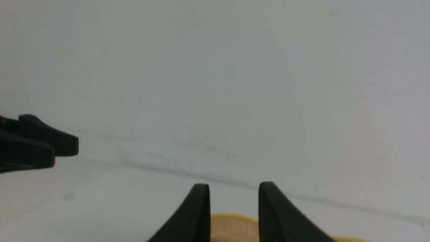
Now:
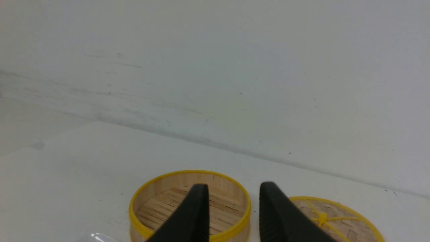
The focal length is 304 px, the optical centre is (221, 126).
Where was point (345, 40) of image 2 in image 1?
[359, 74]
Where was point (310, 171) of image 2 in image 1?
[338, 208]
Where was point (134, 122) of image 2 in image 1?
[157, 165]
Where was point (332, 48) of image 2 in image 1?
[347, 83]
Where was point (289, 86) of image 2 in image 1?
[308, 122]
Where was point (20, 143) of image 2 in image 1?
[50, 192]
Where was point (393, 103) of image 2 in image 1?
[416, 133]
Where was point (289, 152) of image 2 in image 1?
[314, 188]
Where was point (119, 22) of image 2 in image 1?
[141, 72]
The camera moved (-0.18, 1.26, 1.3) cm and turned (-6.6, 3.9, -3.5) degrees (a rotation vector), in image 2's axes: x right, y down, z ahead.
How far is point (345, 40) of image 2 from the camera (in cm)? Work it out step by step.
Match in image 1: (359, 74)
Lens distortion: small
Without the rotation = (359, 74) rotated by (6.6, -3.9, 3.5) degrees = (342, 47)
Shift in y = 47 - 40 = 7 px, too small to triangulate
Depth ≈ 66.9 cm
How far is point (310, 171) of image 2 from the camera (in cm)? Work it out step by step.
Match in image 1: (338, 208)
Lens distortion: small
Without the rotation = (338, 208) rotated by (6.6, -3.9, 3.5) degrees = (308, 176)
Shift in y = 176 - 171 = 5 px, too small to triangulate
Depth ≈ 80.4 cm
